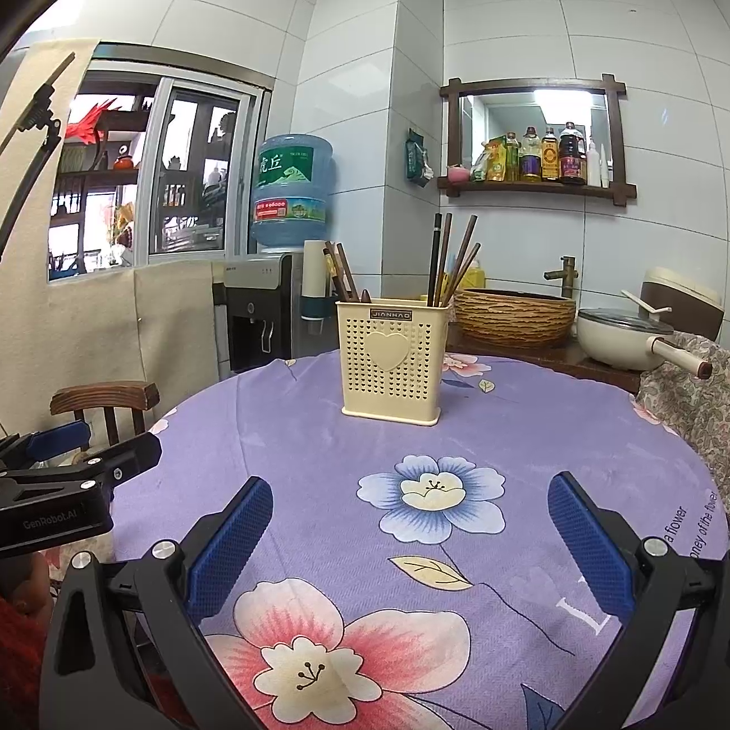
Getting the white pan at [625, 341] to the holder at [391, 341] means moving it which way on screen, right or left?
left
Someone wants to drag the brass faucet to the holder at [391, 341]. Do they drag it right or left in the picture?
left
would the brass faucet travel farther from the camera or closer to it on its way to the white pan at [625, 341]?
closer
I need to know whether the holder at [391, 341] is too wide for fingers that open to 60 millimeters. Is it?
yes
